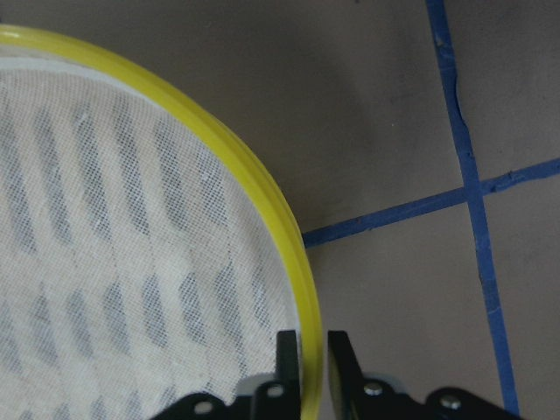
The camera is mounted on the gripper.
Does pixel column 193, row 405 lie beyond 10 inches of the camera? Nope
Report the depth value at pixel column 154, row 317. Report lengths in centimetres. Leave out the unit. 16.6
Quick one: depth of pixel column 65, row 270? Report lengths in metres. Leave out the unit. 0.163
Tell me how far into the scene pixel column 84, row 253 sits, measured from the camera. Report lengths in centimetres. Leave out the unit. 16.2
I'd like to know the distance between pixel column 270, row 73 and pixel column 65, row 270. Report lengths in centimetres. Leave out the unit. 15.0
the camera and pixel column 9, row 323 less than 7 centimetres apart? Nope
